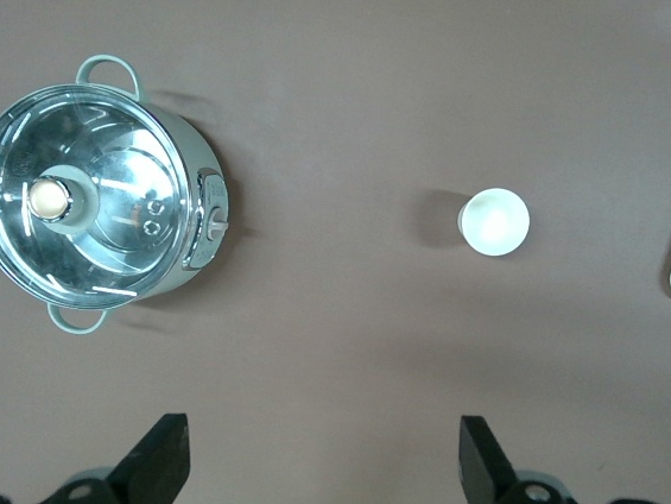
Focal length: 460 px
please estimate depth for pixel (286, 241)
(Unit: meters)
0.628 m
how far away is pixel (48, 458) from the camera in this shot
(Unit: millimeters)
683 mm
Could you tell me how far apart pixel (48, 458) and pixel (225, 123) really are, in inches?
21.9 in
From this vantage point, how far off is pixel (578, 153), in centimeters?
58.8 cm
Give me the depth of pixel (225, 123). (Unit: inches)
24.4 in
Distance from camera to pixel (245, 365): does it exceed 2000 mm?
no
